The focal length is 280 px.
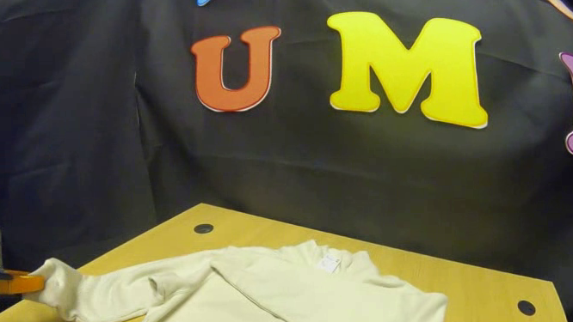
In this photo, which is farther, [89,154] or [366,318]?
[89,154]

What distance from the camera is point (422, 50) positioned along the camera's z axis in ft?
1.73

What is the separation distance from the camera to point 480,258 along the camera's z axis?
21.23 inches

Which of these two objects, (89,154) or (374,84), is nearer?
(374,84)

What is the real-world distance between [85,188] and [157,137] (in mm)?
339

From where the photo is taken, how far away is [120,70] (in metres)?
0.84

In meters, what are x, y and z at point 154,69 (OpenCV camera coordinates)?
(-0.435, -0.390, 0.840)

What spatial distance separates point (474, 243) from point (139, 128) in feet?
3.77

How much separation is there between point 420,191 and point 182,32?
2.828ft

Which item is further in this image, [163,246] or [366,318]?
[163,246]

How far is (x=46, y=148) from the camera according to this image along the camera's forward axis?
0.75 metres

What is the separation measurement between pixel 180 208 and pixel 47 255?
0.65m

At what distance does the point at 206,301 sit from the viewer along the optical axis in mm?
407

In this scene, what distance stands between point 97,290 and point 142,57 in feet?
2.86

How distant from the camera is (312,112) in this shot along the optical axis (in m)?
0.68

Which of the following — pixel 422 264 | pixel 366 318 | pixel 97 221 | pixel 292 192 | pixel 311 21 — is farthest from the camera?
pixel 97 221

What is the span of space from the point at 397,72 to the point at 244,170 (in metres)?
0.51

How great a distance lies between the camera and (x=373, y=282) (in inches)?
19.06

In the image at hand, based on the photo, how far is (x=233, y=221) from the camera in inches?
30.91

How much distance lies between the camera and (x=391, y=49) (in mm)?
558

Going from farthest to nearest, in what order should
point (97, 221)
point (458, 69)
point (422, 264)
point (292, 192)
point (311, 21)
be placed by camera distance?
point (97, 221) → point (292, 192) → point (311, 21) → point (422, 264) → point (458, 69)

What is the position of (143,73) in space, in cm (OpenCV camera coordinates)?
(-49.3, -39.6, 86.5)

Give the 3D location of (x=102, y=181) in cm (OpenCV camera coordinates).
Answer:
(-65.2, 4.6, 83.2)
